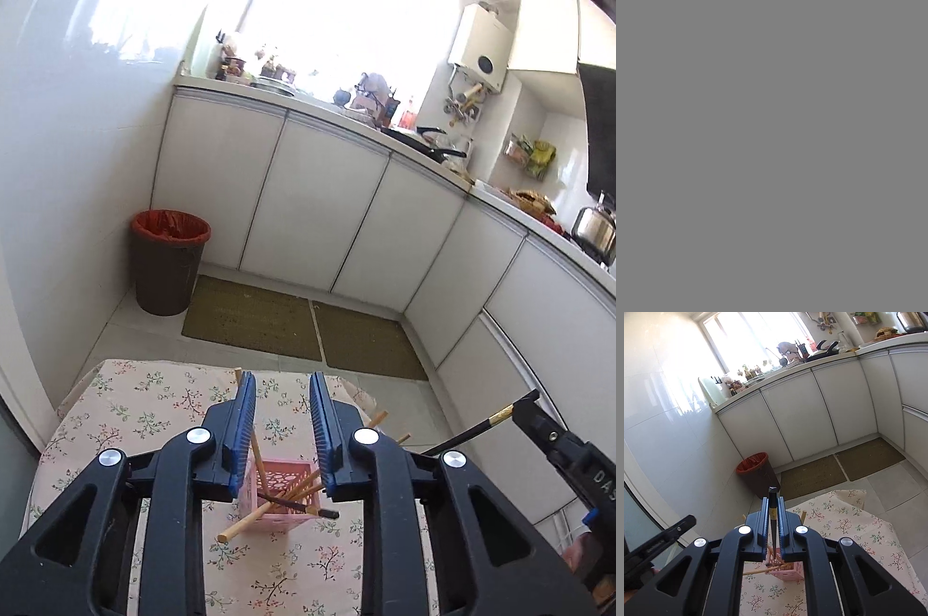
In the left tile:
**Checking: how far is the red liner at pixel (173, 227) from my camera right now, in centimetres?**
roughly 92.3 centimetres

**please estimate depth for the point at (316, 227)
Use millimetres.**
roughly 1087 millimetres

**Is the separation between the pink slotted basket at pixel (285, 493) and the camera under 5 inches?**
nope

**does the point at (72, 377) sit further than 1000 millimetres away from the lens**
nope

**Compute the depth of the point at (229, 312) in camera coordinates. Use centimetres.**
roughly 105.4 centimetres

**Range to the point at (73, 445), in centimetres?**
roughly 27.6 centimetres

